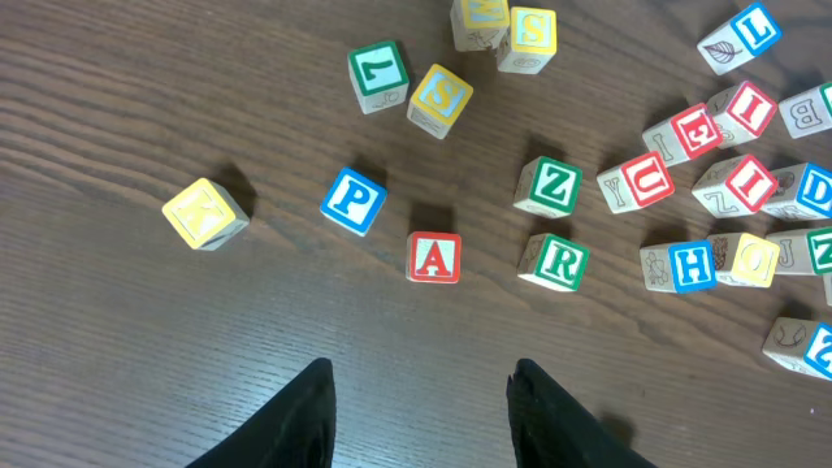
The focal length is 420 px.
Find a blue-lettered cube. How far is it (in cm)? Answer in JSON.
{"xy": [351, 207], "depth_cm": 24.7}
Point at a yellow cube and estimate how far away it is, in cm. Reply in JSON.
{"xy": [443, 92], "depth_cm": 25.8}
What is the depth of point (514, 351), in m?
0.28
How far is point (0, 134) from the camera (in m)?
0.26
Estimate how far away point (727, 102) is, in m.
0.29
